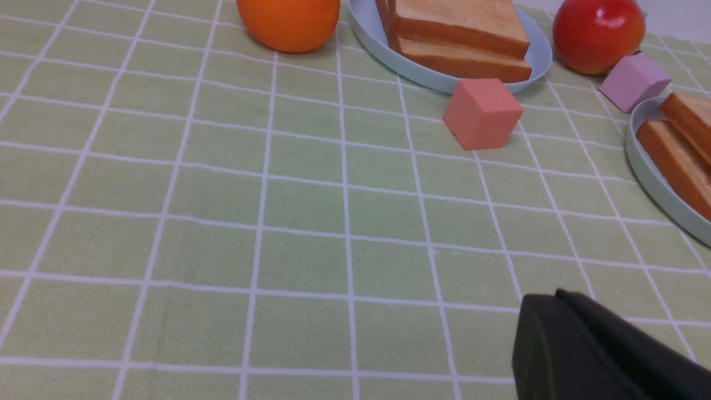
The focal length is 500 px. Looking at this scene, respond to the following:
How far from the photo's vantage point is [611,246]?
0.324m

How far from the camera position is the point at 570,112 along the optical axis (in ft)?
1.389

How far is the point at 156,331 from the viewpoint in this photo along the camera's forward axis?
217mm

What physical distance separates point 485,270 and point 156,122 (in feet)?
0.694

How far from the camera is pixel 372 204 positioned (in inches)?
11.73

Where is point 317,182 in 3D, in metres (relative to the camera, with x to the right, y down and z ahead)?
(-0.025, -0.014, 0.299)

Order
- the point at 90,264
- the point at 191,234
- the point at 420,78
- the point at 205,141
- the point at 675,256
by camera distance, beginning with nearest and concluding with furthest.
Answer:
1. the point at 90,264
2. the point at 191,234
3. the point at 205,141
4. the point at 675,256
5. the point at 420,78

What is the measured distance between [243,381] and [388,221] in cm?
12.3

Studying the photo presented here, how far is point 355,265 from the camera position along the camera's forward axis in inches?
10.45

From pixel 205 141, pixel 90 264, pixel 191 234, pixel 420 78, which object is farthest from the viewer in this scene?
pixel 420 78

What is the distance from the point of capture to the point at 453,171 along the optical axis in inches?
13.24

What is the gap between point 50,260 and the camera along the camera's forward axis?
0.227 metres

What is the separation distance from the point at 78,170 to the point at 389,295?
6.87 inches

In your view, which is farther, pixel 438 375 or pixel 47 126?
pixel 47 126

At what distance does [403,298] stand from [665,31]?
1.783 feet

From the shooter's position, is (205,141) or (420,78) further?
(420,78)

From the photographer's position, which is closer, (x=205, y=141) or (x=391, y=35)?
(x=205, y=141)

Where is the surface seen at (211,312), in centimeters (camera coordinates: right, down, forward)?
(-6.7, 4.8, 22.9)

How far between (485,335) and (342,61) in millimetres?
238

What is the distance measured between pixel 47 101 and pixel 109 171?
0.067m

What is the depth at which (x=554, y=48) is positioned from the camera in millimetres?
497

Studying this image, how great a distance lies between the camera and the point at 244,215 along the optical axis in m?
0.270

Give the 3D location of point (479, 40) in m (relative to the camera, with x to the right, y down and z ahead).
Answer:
(0.097, -0.134, 0.407)
